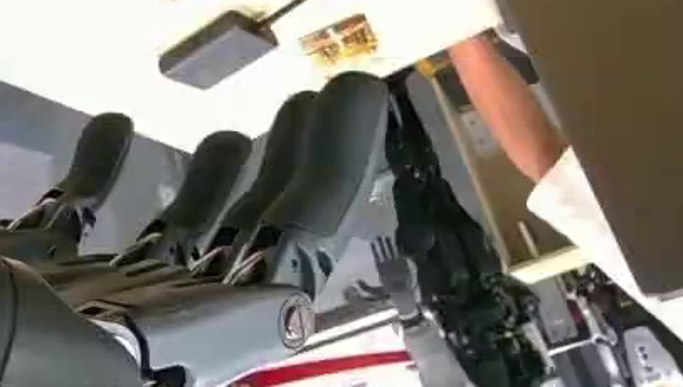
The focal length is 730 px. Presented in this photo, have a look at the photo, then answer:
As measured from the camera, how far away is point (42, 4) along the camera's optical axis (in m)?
0.394

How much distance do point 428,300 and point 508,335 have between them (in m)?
0.245

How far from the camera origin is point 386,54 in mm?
610

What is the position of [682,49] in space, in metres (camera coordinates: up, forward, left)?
(0.054, 0.285, -0.126)

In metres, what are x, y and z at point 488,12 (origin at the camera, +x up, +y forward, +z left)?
(0.148, 0.600, -0.118)

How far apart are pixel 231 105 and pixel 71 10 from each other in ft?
0.678

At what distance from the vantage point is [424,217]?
214.1cm

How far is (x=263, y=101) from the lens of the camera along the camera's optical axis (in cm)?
61.7

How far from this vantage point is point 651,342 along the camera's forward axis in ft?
13.384

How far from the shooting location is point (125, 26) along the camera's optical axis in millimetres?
442

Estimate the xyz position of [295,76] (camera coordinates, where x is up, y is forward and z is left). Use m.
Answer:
(0.096, 0.593, 0.039)

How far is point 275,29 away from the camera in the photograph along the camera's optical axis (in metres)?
0.510

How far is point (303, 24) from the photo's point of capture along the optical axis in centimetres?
51.9

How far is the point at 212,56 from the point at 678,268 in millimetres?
325

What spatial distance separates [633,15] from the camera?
0.979ft
